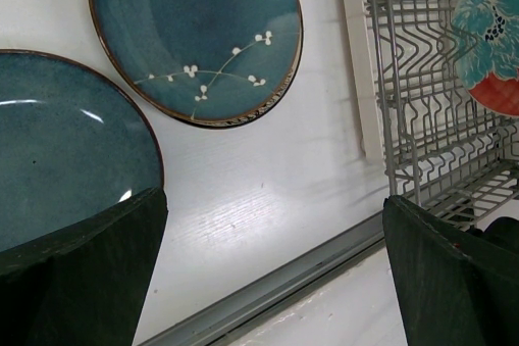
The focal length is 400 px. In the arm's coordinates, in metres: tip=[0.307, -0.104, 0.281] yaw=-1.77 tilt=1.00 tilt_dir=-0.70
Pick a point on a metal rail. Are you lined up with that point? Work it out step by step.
Metal rail: pixel (268, 294)
Where the gripper would land if it went straight down: (108, 160)
Gap right in the image ≈ 0.189 m
Gap up in the image ≈ -0.174 m
Image right, in the arm's axes = (cos(yaw), sin(yaw)) = (cos(-1.77), sin(-1.77)) = (-0.198, -0.980)
Image up, in the arm's axes = (-sin(yaw), cos(yaw)) = (0.980, -0.198)
Move = gap right · image right + gap up · image up = 0.189 · (-0.198, -0.980) + (-0.174) · (0.980, -0.198) = (-0.208, -0.151) m
Goal = tip + move = (0.307, -0.104) + (-0.208, -0.151) = (0.099, -0.255) m
Length of the move = √((-0.208)² + (-0.151)²) = 0.257 m
Lined up (within 0.02 m)? 0.257 ≥ 0.02, so no
